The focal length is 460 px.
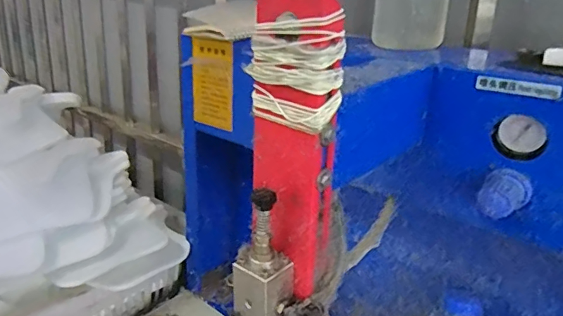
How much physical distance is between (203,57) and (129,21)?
17.28 inches

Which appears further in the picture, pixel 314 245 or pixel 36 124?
pixel 36 124

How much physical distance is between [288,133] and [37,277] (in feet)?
1.488

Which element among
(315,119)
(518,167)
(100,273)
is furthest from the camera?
(100,273)

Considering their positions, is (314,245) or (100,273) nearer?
(314,245)

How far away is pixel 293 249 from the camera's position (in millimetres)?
382

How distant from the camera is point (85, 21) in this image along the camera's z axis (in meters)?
1.122

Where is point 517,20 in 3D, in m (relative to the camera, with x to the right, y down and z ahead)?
(0.296, -0.179, 0.648)

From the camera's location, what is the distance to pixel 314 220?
363mm

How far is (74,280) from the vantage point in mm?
623

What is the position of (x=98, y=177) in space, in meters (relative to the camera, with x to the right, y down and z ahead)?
(-0.297, 0.032, 0.718)

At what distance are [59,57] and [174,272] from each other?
80.9 centimetres

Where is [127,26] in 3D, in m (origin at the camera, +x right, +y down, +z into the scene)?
(-0.348, -0.297, 0.985)

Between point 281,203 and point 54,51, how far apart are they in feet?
3.876

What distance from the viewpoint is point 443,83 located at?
0.467 m

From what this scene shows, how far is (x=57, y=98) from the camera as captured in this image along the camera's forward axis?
76.5cm

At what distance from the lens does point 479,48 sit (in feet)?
1.840

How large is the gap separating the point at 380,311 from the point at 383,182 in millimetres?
271

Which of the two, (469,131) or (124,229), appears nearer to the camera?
(469,131)

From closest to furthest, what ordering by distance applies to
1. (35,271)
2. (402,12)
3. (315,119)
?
1. (315,119)
2. (402,12)
3. (35,271)

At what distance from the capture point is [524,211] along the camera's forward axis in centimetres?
46.0

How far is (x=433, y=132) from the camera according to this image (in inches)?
19.15

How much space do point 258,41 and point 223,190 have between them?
0.486 meters
